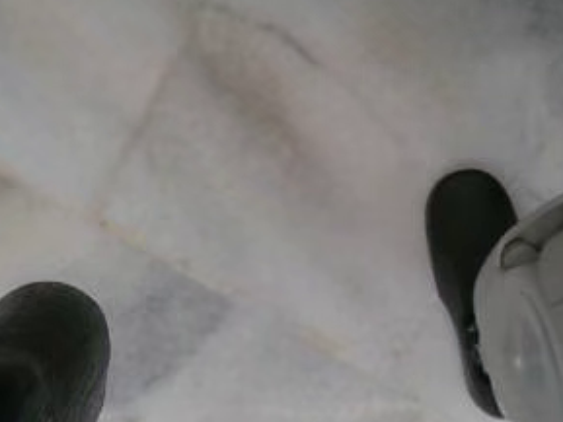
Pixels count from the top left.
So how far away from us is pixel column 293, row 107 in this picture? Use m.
0.610 meters
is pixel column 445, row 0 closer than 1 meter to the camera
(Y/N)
Y
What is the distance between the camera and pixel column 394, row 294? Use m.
0.605 meters
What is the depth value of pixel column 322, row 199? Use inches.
24.0 inches
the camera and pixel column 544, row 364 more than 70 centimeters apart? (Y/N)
N
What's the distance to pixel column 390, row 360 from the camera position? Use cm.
60.8 centimeters
